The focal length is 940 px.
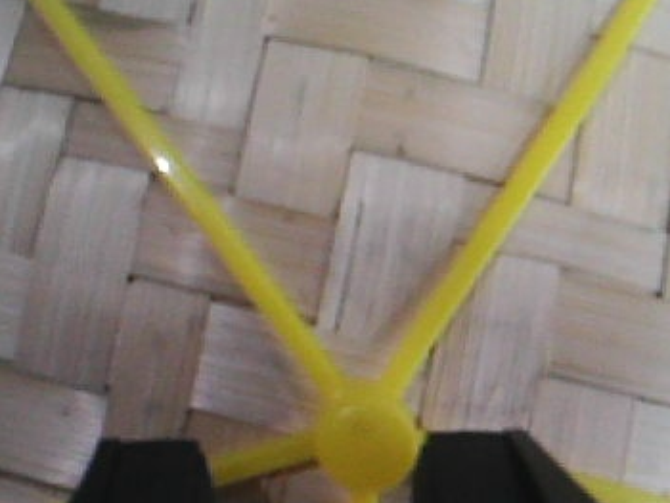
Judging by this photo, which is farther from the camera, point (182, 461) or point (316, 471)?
point (316, 471)

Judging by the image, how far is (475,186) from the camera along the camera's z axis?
0.470 ft

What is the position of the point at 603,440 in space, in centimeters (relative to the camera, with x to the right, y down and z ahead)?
(4.0, 2.8, 14.4)

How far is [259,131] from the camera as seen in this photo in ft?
0.471

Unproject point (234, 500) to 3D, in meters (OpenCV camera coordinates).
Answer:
(-0.015, 0.037, 0.139)

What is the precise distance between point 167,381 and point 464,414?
0.145 ft

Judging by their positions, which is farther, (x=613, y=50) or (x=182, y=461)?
(x=613, y=50)

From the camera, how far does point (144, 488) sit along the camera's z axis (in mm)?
98

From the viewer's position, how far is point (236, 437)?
13.9 cm

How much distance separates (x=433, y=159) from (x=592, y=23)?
0.035 m

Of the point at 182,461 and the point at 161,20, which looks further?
the point at 161,20

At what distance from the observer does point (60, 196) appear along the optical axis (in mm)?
144

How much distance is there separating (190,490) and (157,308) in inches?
1.88

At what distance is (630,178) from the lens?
0.148 metres

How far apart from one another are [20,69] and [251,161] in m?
0.040

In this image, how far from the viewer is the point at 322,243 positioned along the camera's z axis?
0.141 meters

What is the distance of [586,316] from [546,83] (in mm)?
36

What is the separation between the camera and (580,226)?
14.5cm

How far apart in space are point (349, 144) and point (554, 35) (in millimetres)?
37

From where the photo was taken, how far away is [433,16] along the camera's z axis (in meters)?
0.148

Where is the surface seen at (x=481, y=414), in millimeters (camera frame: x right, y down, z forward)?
(22, 24, 140)
